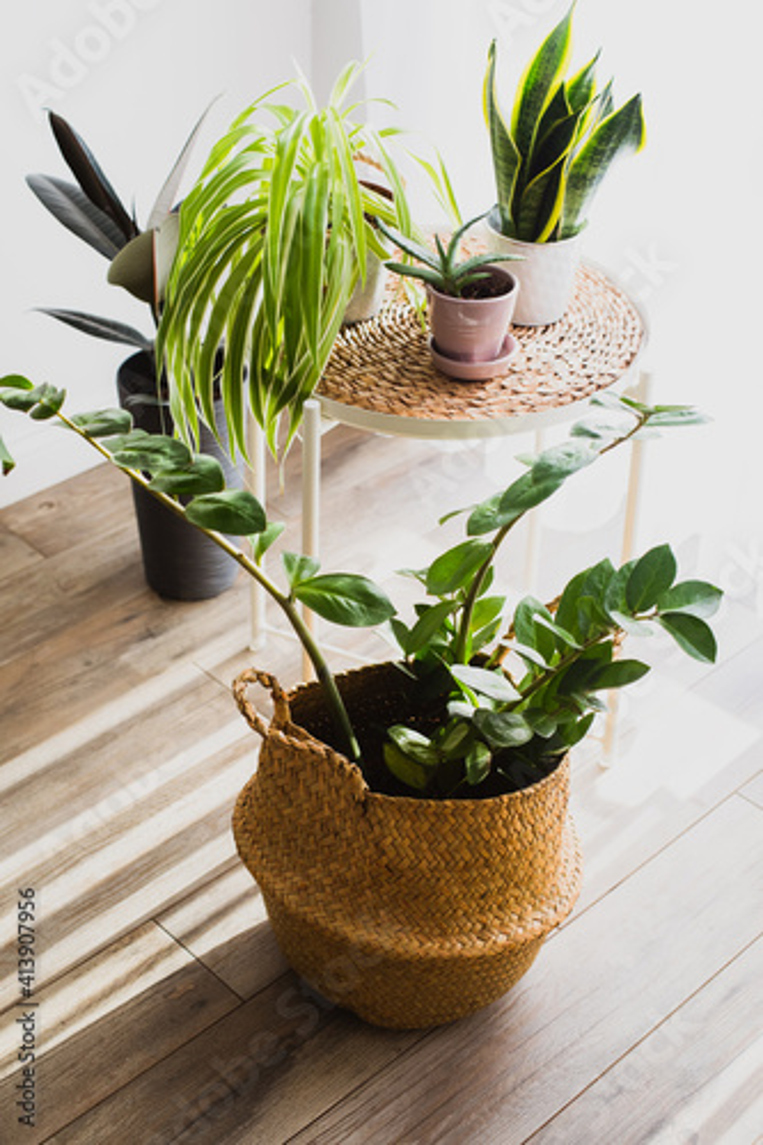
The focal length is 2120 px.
From the lens, the black plastic pot at <161, 527> is about 2.9 m away.
The actual distance between the black plastic pot at <161, 527> and the pink ceramic pot at <473, 321> is close to 0.7 m.
The depth of the side table at <457, 408> is 2.3 m.
The vector from the wicker basket planter at <395, 866> to the side table at <457, 408> has a length of 0.5 m.
Measured from the camera, the pink ceramic pot at <473, 321> is 2.3 m away.
In camera coordinates, the wicker basket planter at <395, 866> has a depth of 2.2 m.
The picture puts the white ceramic pot at <539, 273> at a depth of 2.4 m.
